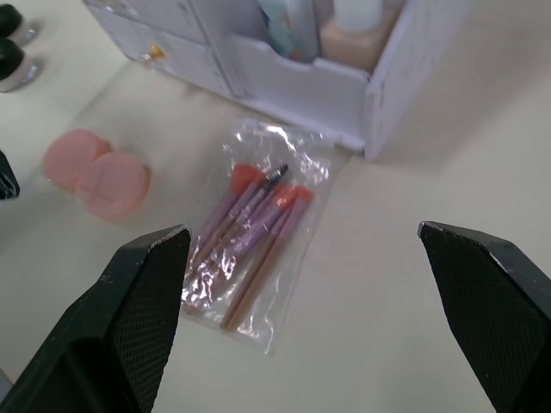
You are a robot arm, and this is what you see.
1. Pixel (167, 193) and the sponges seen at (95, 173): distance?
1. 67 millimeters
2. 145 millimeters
1
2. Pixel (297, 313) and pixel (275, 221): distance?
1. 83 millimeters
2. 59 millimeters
2
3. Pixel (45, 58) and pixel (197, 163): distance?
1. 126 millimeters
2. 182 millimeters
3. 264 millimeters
3
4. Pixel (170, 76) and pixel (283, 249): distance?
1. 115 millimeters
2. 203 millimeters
2
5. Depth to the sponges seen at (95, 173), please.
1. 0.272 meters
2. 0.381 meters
1
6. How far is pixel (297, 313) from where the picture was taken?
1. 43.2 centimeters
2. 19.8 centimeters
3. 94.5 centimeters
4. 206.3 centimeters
2
